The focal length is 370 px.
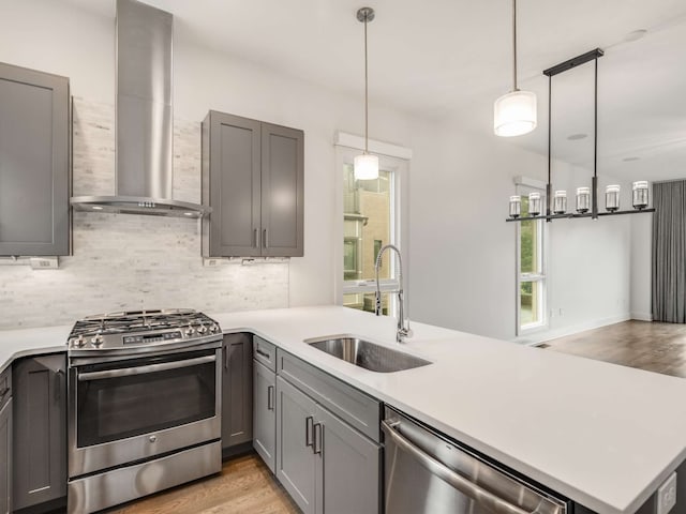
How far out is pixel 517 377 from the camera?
145cm

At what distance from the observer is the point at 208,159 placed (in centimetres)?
265

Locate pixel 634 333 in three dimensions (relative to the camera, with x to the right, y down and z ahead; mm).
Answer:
(5343, 1407, 6746)

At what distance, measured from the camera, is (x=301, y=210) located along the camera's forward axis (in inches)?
119

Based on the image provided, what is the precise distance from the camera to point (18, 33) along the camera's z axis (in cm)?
229

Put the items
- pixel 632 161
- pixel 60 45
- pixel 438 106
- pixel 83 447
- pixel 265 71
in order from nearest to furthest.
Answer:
1. pixel 83 447
2. pixel 60 45
3. pixel 265 71
4. pixel 438 106
5. pixel 632 161

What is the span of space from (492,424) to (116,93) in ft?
9.08

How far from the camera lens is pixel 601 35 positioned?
2.72m

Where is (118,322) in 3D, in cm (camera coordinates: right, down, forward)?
(-138, 40, 226)

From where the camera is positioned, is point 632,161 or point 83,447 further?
point 632,161

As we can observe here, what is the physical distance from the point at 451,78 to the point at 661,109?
2660mm

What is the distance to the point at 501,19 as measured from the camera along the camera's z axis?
2.54 meters

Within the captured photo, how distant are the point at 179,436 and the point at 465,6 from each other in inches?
128

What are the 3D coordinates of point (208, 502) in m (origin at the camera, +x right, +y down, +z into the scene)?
(-0.77, 1.40, 2.09)

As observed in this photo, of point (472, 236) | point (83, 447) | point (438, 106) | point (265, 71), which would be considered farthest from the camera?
point (472, 236)

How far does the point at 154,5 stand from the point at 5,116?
1.16m

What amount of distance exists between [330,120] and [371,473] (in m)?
3.09

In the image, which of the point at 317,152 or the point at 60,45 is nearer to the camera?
the point at 60,45

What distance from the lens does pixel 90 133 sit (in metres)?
2.46

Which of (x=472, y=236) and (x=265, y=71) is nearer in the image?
(x=265, y=71)

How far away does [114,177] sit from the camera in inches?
99.3

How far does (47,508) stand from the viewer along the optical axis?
1957 millimetres

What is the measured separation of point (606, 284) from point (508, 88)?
18.8ft
